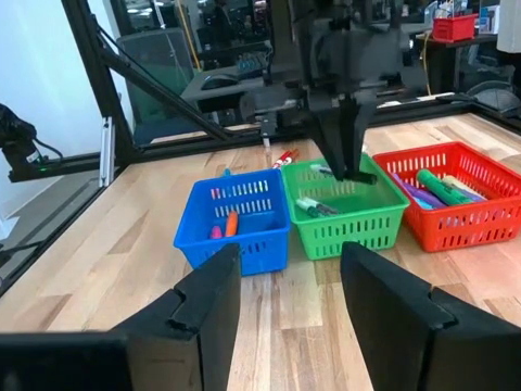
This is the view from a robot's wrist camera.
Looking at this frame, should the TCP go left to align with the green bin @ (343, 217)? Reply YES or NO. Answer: NO
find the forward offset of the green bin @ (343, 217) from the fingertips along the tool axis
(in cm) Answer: 20.2 centimeters
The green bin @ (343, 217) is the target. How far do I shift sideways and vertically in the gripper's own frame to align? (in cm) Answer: 6.8 centimeters right; 7.7 centimeters down
